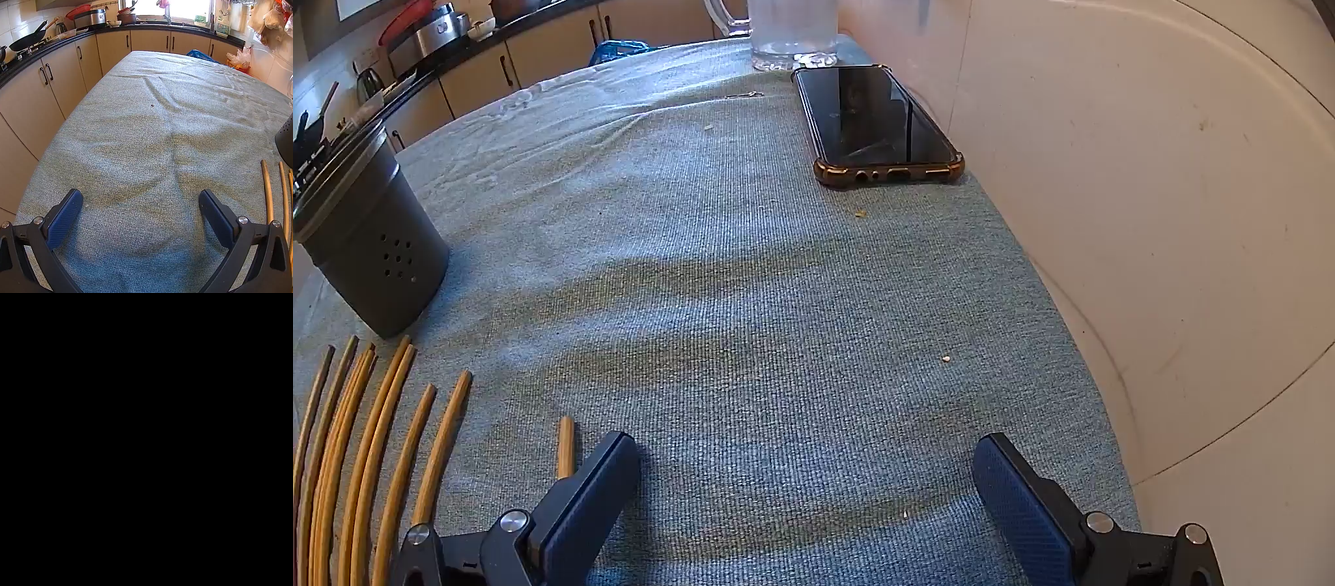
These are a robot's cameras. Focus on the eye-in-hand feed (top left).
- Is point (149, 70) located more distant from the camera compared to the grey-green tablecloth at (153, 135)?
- yes
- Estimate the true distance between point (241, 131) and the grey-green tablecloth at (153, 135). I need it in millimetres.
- 133 millimetres
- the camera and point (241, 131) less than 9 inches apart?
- yes
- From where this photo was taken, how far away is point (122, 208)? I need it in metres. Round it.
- 0.10 metres
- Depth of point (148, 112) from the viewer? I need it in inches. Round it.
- 7 inches
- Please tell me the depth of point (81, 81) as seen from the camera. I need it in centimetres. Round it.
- 104 centimetres
